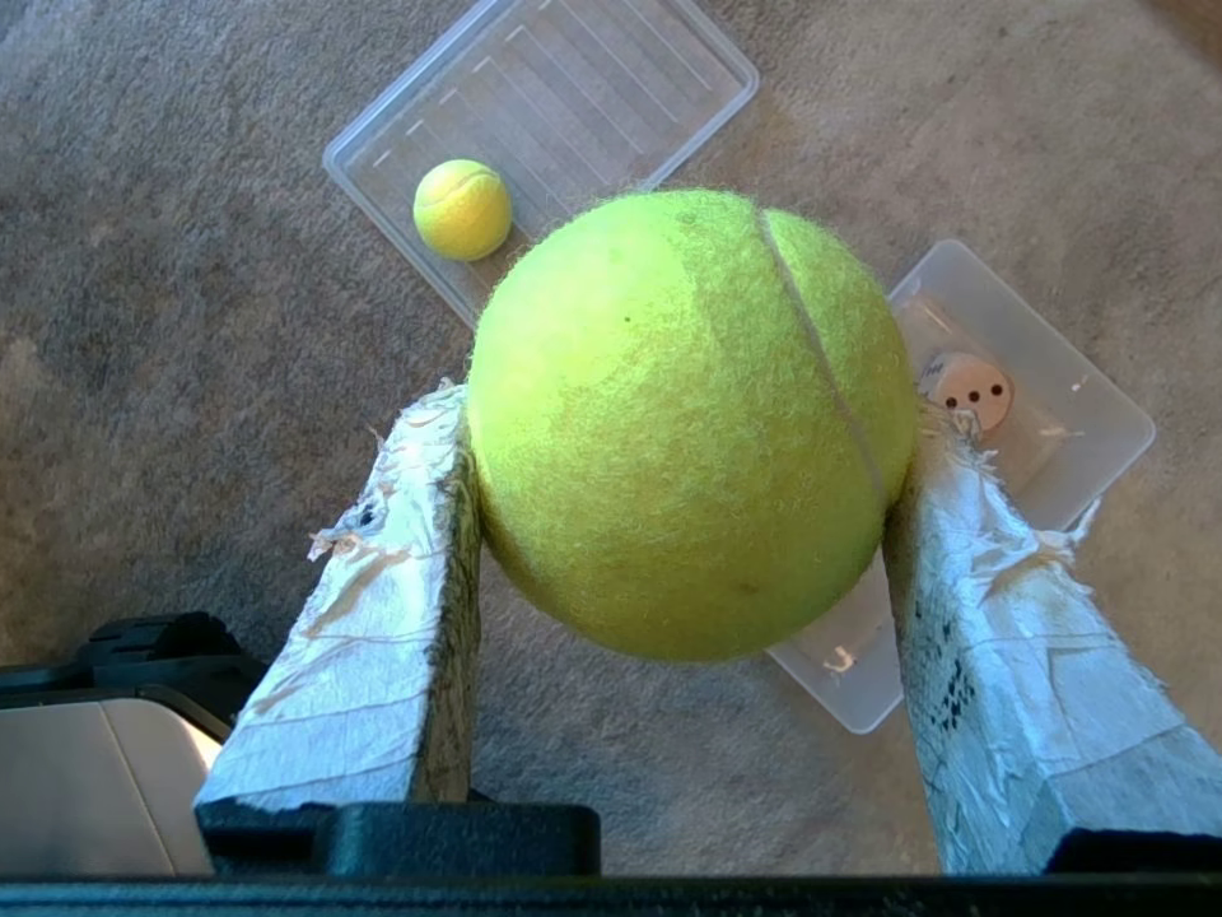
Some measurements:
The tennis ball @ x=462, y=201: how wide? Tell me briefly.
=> Best guess: 6.4 cm.
